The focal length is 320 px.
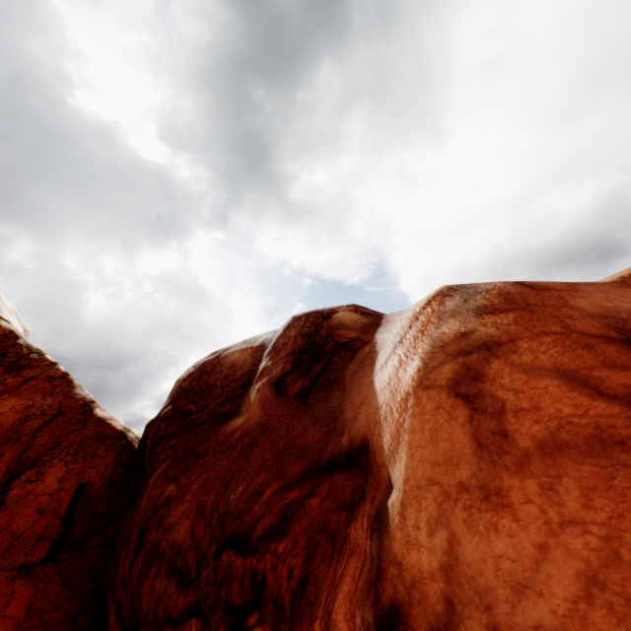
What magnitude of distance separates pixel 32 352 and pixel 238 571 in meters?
10.8

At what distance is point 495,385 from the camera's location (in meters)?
3.48

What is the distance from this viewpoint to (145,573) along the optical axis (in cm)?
676

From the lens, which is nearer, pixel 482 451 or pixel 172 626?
pixel 482 451

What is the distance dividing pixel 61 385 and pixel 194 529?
26.7 feet

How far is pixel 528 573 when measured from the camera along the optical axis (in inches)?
98.9

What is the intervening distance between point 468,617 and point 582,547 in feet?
3.59

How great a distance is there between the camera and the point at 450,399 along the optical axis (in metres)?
3.71

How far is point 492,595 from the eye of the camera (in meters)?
2.59

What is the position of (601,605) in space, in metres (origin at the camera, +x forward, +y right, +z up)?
(2.21, 2.01, -2.04)

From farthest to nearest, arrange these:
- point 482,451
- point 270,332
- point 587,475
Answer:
point 270,332, point 482,451, point 587,475

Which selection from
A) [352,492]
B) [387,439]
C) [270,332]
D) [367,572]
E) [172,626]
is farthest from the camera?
[270,332]

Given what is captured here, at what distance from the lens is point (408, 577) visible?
3.13 metres

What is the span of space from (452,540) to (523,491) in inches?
32.1

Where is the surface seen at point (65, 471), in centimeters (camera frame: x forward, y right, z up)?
(956, -758, -474)

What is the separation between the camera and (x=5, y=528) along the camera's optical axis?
809 cm

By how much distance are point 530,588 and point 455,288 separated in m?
4.11

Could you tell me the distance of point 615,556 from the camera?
2.28 metres

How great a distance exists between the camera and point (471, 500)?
3020 millimetres

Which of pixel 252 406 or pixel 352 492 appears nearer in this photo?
pixel 352 492

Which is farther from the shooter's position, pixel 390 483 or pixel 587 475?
pixel 390 483

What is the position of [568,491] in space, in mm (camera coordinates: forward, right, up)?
(2625, 2104, -1464)

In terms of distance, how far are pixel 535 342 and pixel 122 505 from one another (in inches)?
503
